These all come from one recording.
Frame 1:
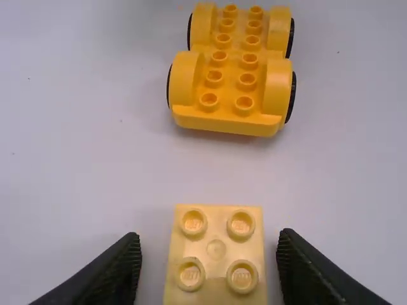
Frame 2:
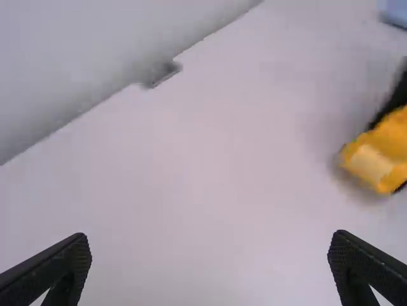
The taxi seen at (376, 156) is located 200 mm from the end effector's fingertips.
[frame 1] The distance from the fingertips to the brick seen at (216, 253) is 13 mm.
